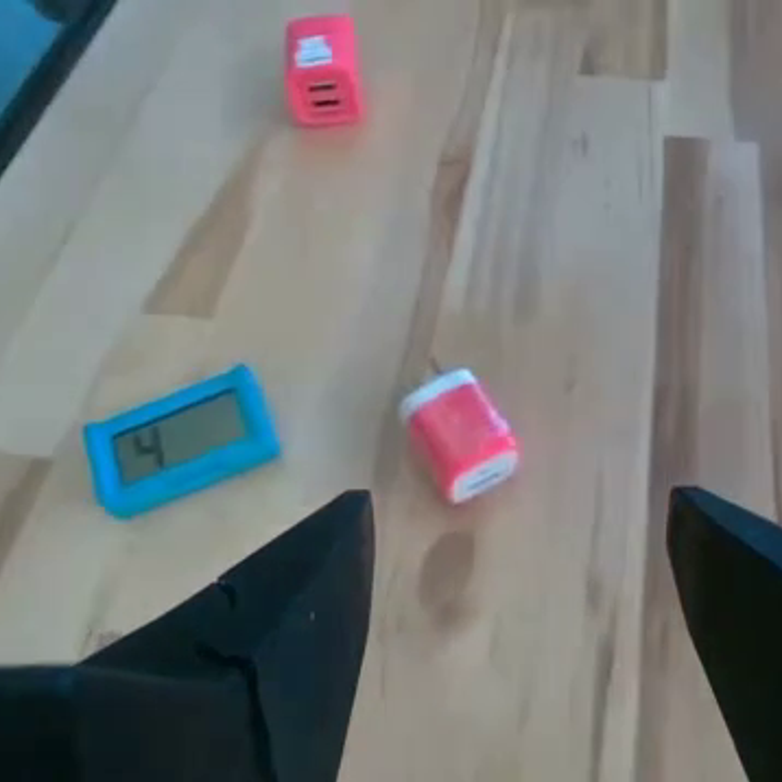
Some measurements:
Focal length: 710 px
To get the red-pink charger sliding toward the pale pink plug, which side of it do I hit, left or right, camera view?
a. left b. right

a

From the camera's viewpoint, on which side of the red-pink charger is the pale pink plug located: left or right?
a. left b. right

b

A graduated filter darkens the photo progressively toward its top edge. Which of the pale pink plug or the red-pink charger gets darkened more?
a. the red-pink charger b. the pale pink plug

a

